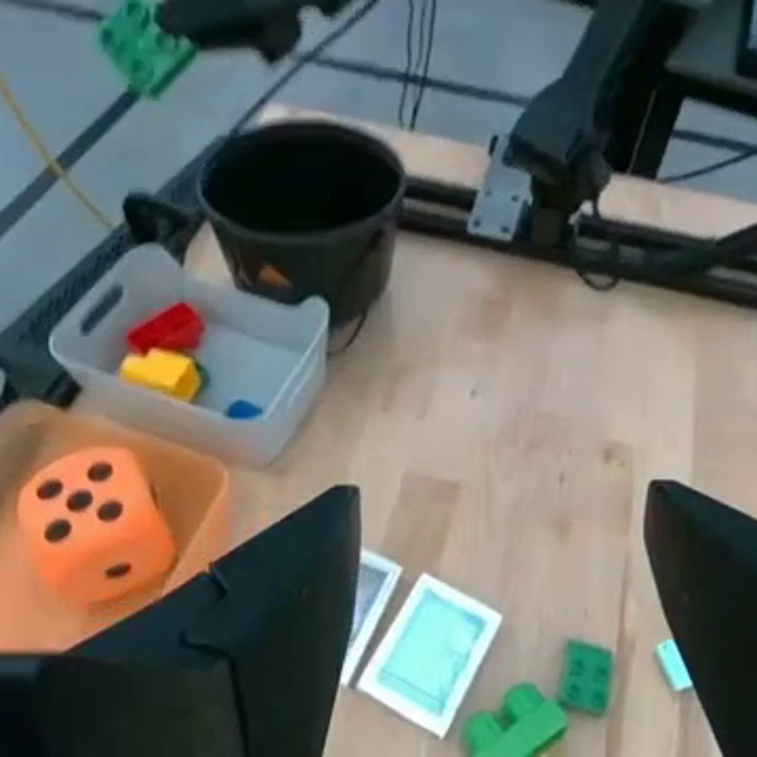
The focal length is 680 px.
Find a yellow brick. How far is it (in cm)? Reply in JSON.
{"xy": [162, 369], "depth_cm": 54.8}
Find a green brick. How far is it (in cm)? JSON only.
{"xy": [587, 663], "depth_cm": 46.7}
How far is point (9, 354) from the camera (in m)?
0.945
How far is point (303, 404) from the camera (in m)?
0.578
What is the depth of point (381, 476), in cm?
56.6
